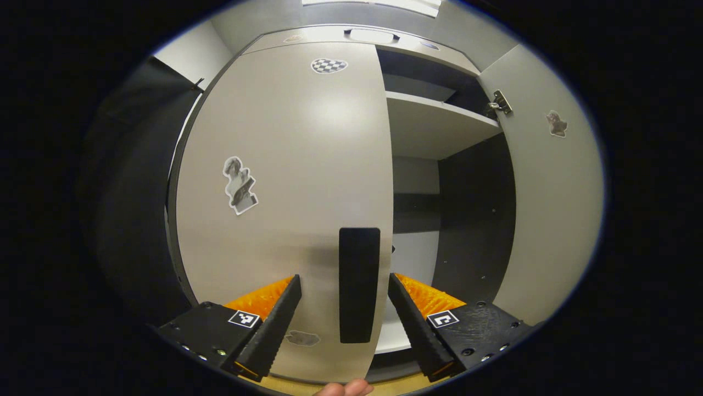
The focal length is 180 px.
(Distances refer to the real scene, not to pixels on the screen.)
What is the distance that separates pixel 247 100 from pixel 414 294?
10.48 inches

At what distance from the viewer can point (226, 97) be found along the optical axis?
141 mm

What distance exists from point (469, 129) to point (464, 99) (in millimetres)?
134

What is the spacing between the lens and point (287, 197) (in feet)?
0.472

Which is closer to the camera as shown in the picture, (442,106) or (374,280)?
(374,280)

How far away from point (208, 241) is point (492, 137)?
1.521 feet

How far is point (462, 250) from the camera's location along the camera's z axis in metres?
0.339

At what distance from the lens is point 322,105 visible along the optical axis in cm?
15.1

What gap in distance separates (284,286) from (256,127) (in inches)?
6.69

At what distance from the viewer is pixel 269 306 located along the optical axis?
0.087 metres

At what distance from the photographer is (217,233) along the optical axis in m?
0.136

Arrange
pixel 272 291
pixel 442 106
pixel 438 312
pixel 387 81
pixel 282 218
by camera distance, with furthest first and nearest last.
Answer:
pixel 387 81, pixel 442 106, pixel 282 218, pixel 272 291, pixel 438 312

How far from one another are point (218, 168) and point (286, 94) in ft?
0.377

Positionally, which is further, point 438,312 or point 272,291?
point 272,291

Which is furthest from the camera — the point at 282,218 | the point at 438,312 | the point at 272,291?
the point at 282,218

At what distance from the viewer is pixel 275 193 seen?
14.3 centimetres

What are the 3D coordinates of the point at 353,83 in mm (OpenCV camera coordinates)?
(3, -151, 156)

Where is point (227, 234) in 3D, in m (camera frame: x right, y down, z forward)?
(-0.119, 0.036, 0.137)

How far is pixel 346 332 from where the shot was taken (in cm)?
11.3

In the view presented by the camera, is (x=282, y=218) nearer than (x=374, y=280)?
No

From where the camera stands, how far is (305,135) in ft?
0.485

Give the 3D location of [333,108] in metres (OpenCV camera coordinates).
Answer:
(-0.017, -0.105, 0.151)

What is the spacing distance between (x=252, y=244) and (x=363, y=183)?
119 millimetres
